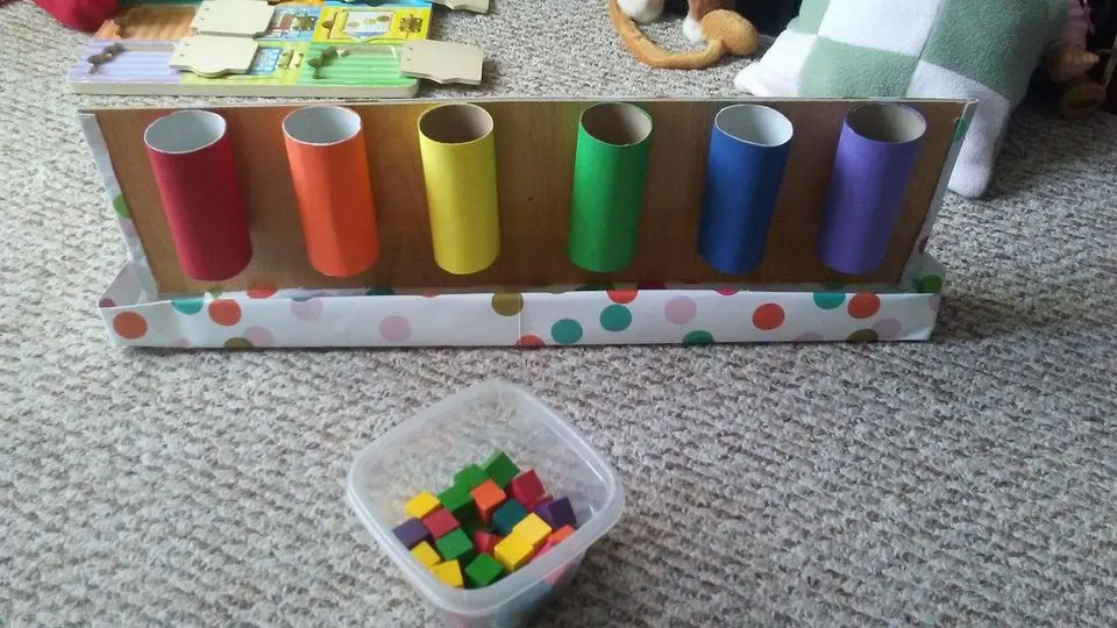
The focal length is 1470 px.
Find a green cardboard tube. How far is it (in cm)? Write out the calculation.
Location: (609, 186)
Endpoints: (598, 271), (618, 102)
Span in the image = sqrt((618 - 598)^2 + (271 - 102)^2) = 170 px
Actual span: about 9.5 cm
Depth = focal length * actual span / span in the image = 1470 * 9.5 / 170 = 82.1 cm
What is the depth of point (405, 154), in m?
0.83
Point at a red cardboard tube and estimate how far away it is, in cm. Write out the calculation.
Location: (200, 193)
Endpoints: (179, 112), (222, 279)
Span in the image = sqrt((222 - 179)^2 + (279 - 112)^2) = 172 px
Actual span: about 9.5 cm
Depth = focal length * actual span / span in the image = 1470 * 9.5 / 172 = 81.2 cm
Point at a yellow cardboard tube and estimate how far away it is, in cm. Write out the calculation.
Location: (461, 186)
Endpoints: (454, 104), (469, 273)
Span in the image = sqrt((469 - 454)^2 + (273 - 104)^2) = 170 px
Actual span: about 9.4 cm
Depth = focal length * actual span / span in the image = 1470 * 9.4 / 170 = 81.3 cm
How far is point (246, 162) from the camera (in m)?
0.82
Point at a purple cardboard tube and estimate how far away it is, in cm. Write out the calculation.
Location: (868, 185)
Endpoints: (842, 272), (893, 104)
Span in the image = sqrt((893 - 842)^2 + (272 - 104)^2) = 176 px
Actual span: about 9.8 cm
Depth = focal length * actual span / span in the image = 1470 * 9.8 / 176 = 81.9 cm
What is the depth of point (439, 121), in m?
0.82
